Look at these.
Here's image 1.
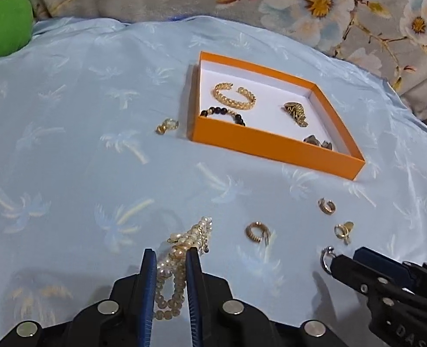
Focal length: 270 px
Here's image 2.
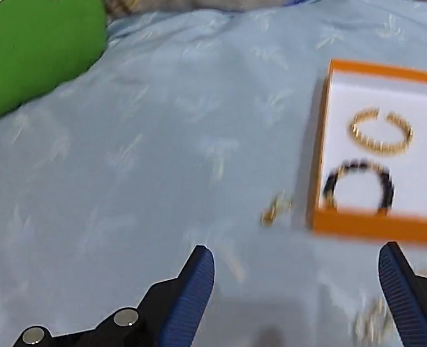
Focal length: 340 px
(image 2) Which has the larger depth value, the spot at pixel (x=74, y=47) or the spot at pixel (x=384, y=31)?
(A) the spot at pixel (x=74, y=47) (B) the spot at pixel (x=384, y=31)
A
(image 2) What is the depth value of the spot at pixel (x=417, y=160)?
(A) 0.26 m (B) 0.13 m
A
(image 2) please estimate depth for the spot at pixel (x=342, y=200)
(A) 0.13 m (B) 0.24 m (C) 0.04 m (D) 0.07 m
B
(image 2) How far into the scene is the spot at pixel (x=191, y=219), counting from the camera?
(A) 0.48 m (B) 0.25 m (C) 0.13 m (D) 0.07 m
B
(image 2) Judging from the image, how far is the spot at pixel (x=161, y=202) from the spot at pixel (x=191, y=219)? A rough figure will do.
0.03 m
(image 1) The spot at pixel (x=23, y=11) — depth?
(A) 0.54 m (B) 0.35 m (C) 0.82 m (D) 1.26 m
B
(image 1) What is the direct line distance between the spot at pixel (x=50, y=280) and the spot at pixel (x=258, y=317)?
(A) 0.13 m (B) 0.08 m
A
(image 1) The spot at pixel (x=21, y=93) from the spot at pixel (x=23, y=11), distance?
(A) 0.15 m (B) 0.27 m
B
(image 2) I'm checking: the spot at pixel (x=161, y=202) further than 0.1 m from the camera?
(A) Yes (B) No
A
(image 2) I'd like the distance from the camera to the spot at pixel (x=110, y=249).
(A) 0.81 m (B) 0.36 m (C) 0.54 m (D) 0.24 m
D
